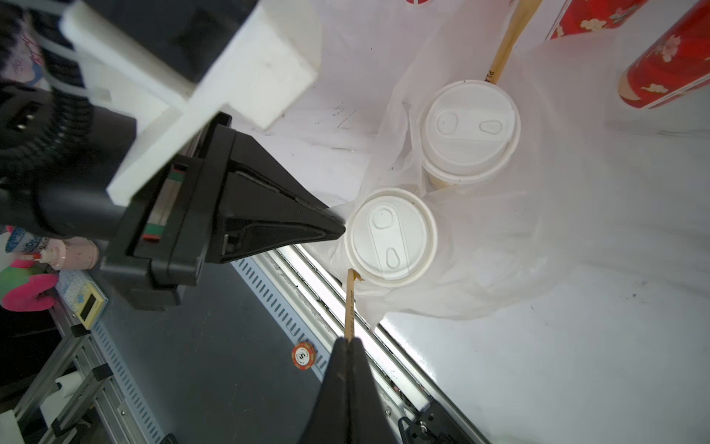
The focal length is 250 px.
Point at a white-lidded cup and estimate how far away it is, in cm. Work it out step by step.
Pixel: (390, 232)
Edges: (360, 274), (424, 203)
Apparent span = √((424 - 360)² + (274 - 203)²) = 96 px
Physical span ≈ 8.4 cm
Distance = focal length · physical span / apparent span = 250 · 8.4 / 96 = 21.9 cm
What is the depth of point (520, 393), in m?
0.34
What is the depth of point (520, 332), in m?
0.34
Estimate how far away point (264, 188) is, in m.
0.12
